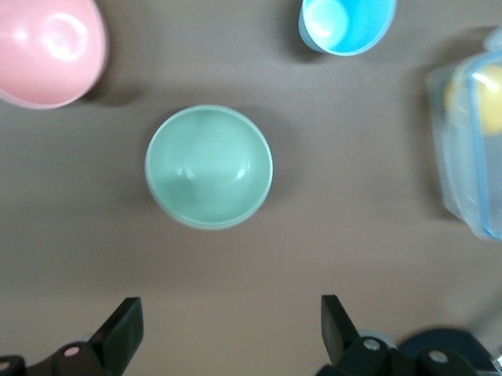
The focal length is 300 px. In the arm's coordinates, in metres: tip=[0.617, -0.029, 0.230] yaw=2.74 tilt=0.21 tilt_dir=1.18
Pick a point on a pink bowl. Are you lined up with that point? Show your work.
Pink bowl: at (52, 39)
Spot straight below the gripper: (241, 182)
Error right in the image: about -0.195 m
Error up in the image: about 0.160 m
Image right, in the arm's axes = (cos(yaw), sin(yaw)) = (cos(2.74), sin(2.74)) = (-0.920, 0.391)
Image up, in the arm's axes = (-sin(yaw), cos(yaw)) = (-0.391, -0.920)
Move = error right * image right + error up * image up = -0.195 * (-0.920, 0.391) + 0.160 * (-0.391, -0.920) = (0.117, -0.223) m
Goal = tip + move = (0.617, -0.029) + (0.117, -0.223) = (0.734, -0.252) m
Length of the move = sqrt(0.117^2 + (-0.223)^2) = 0.252 m
Lined up (within 0.02 m)? 0.252 >= 0.02, so no
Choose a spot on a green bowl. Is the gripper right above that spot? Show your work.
Green bowl: at (208, 164)
Spot straight below the gripper: (241, 182)
Error right in the image: about -0.040 m
Error up in the image: about 0.019 m
Image right, in the arm's axes = (cos(yaw), sin(yaw)) = (cos(2.74), sin(2.74)) = (-0.920, 0.391)
Image up, in the arm's axes = (-sin(yaw), cos(yaw)) = (-0.391, -0.920)
Move = error right * image right + error up * image up = -0.040 * (-0.920, 0.391) + 0.019 * (-0.391, -0.920) = (0.029, -0.033) m
Goal = tip + move = (0.617, -0.029) + (0.029, -0.033) = (0.646, -0.062) m
Length of the move = sqrt(0.029^2 + (-0.033)^2) = 0.044 m
Lined up (within 0.02 m)? 0.044 >= 0.02, so no
